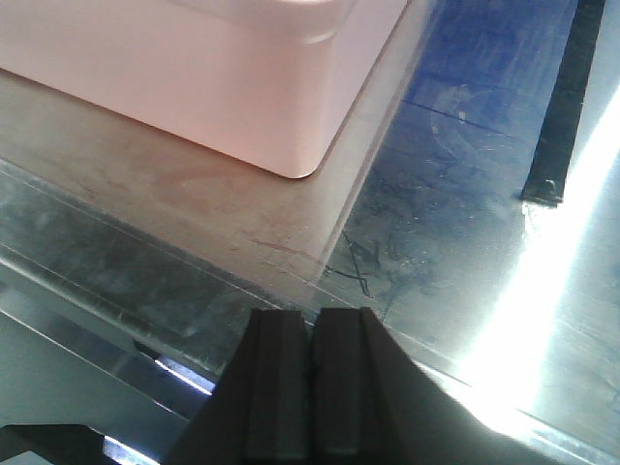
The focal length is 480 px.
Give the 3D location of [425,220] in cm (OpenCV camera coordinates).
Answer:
(5.2, 0.2, 21.2)

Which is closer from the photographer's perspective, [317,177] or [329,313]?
[329,313]

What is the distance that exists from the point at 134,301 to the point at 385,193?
0.386 ft

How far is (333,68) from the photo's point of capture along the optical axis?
175 mm

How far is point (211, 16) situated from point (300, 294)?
0.11 metres

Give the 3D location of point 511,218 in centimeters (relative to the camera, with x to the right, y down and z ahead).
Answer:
(8.9, 0.1, 21.3)

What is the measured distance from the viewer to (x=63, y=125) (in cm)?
24.3

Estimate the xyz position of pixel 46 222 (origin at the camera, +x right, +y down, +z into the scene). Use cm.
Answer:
(-11.6, 0.3, 21.4)

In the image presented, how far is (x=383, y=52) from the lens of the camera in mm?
272

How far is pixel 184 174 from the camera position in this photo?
228mm

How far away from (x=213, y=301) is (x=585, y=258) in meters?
0.15

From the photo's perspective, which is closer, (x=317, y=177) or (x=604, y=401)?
(x=604, y=401)

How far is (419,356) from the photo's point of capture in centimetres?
17.8

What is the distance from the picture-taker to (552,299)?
0.627 feet

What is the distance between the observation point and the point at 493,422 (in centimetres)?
17.0

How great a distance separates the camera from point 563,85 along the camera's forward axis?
0.26 metres

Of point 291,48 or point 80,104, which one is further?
point 80,104

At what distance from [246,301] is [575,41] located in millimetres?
238

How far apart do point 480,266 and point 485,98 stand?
0.332ft

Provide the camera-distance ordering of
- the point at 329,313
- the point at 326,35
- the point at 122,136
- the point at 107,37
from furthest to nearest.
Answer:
1. the point at 122,136
2. the point at 107,37
3. the point at 326,35
4. the point at 329,313

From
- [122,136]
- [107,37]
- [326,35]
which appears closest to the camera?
[326,35]

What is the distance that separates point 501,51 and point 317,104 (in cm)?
14.7

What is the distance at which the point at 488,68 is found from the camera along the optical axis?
10.43 inches
